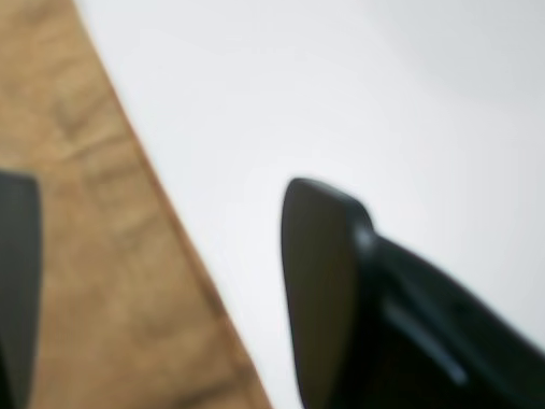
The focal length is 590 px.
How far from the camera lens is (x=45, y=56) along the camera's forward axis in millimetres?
227

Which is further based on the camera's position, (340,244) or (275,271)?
(275,271)

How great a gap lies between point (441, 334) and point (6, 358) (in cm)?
5.9

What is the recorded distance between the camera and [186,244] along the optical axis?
19.0 centimetres

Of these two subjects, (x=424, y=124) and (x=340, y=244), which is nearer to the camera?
(x=340, y=244)

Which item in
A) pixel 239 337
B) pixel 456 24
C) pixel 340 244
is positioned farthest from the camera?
pixel 456 24

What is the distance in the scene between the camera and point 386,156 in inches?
8.49

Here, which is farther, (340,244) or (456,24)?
(456,24)

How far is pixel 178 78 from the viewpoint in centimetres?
22.8

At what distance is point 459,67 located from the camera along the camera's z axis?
239 mm

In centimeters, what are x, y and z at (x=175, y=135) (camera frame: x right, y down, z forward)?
(-3.6, -2.5, 21.4)

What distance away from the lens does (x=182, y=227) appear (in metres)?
0.193

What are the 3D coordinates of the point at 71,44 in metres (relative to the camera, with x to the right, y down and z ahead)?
(-0.080, -0.063, 0.230)

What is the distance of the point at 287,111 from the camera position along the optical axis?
0.223 metres

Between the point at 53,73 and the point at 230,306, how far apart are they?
117 mm

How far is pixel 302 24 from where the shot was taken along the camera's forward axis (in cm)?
24.6

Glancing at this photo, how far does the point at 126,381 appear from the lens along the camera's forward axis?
165 millimetres

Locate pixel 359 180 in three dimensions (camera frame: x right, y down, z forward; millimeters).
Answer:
(28, -8, 209)

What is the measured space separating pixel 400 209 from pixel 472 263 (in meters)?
0.027

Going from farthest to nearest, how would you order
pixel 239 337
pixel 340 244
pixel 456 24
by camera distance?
1. pixel 456 24
2. pixel 239 337
3. pixel 340 244

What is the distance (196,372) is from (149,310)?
2.4cm

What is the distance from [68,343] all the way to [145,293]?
0.029 m
